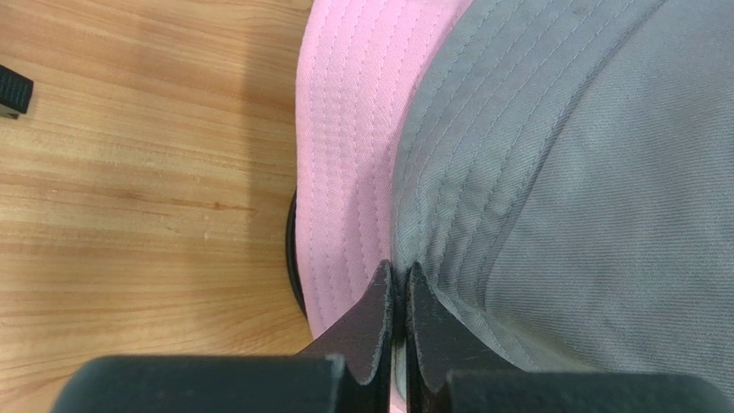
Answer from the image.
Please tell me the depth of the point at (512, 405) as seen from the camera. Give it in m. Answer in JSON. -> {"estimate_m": 0.031}
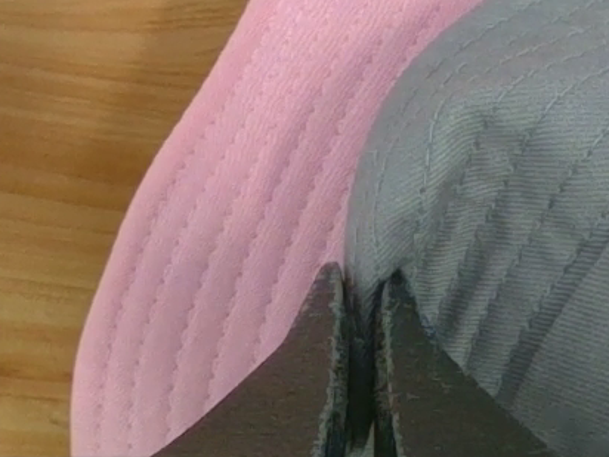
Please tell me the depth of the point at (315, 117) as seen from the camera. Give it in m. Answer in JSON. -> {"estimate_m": 0.174}
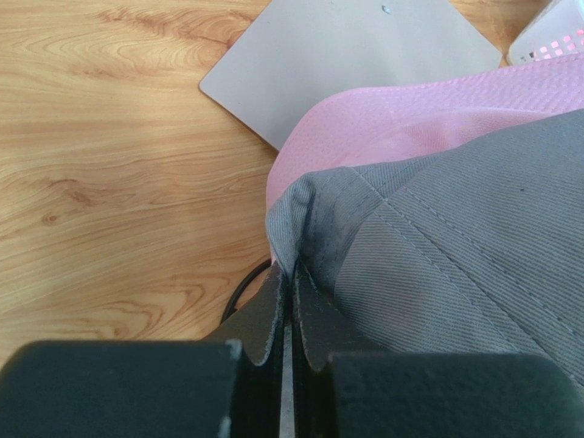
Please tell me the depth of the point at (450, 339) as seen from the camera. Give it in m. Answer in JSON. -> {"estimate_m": 0.107}
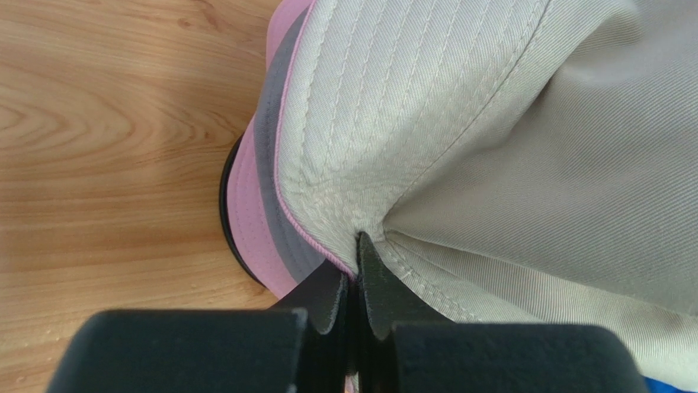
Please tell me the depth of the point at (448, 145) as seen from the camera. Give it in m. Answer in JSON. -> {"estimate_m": 0.155}
